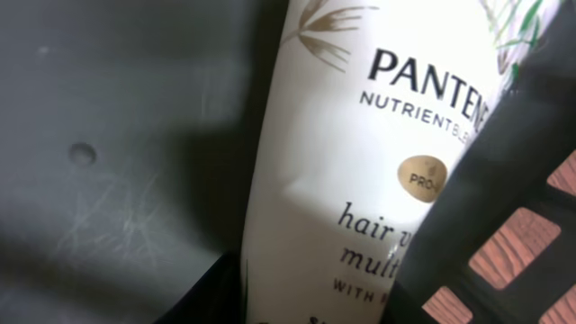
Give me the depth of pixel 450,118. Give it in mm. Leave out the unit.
59
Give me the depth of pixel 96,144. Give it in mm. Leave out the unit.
82
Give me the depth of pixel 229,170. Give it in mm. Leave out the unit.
91
